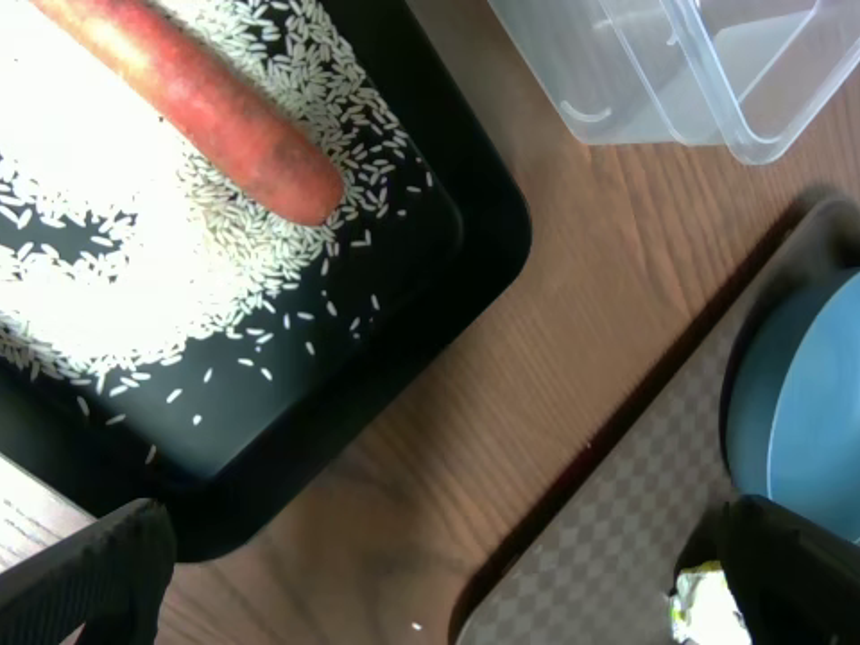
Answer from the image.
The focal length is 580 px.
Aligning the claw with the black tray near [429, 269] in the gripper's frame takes 0.8 centimetres left and 2.1 centimetres down.
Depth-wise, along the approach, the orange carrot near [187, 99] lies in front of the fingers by 12.4 centimetres.
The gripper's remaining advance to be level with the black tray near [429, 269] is 17.4 centimetres.
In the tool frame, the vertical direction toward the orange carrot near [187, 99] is up.
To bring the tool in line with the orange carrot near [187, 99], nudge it left.
